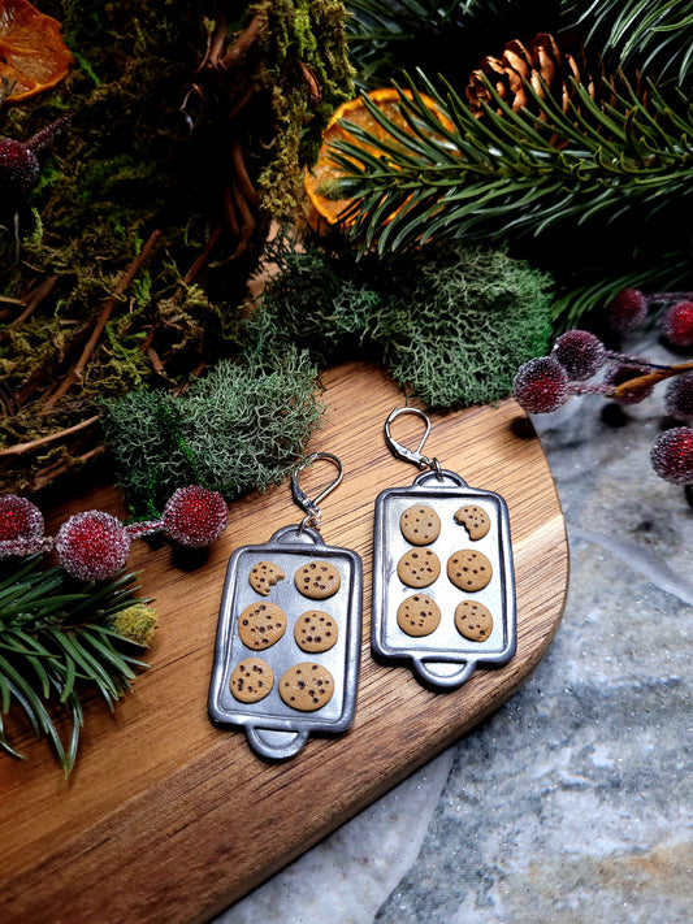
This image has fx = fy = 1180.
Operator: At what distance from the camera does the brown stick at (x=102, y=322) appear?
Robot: 22.0 cm.
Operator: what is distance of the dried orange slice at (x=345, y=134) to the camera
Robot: 25.2 cm.
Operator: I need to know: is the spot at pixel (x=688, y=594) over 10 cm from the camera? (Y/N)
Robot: Y.
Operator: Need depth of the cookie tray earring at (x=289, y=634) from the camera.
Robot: 21.2 cm.
